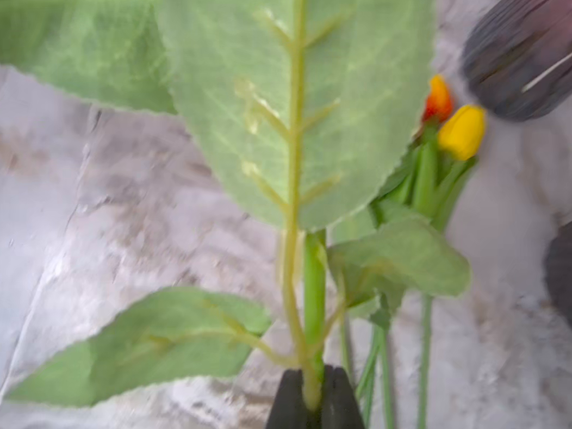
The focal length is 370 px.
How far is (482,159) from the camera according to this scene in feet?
1.082

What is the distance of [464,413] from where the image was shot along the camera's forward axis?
295 millimetres

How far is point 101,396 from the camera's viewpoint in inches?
2.64

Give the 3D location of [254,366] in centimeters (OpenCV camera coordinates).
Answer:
(-2.3, 10.8, 29.9)

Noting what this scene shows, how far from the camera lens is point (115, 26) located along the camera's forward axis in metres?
0.072

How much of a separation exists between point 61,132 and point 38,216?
69 mm

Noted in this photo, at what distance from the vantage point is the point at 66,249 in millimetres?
312

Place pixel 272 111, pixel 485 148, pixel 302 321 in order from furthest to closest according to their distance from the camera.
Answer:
1. pixel 485 148
2. pixel 302 321
3. pixel 272 111

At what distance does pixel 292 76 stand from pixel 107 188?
0.974 ft

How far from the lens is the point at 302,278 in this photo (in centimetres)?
8.8

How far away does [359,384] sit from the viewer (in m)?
0.295

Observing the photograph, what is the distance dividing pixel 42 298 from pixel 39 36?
0.947 feet

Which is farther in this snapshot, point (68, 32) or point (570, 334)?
point (570, 334)

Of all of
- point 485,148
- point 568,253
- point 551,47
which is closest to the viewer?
point 551,47

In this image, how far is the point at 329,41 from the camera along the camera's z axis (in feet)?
0.201

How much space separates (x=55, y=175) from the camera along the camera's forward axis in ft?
1.055

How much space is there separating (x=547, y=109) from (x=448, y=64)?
101 millimetres

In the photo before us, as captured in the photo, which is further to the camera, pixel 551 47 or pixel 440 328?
pixel 440 328

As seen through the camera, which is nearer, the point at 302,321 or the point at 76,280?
the point at 302,321

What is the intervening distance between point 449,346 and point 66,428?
296mm

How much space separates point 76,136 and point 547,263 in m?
0.424

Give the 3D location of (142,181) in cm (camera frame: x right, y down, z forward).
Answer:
(-12.0, -2.8, 32.2)

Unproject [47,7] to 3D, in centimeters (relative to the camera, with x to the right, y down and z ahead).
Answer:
(-4.4, -3.6, 6.9)
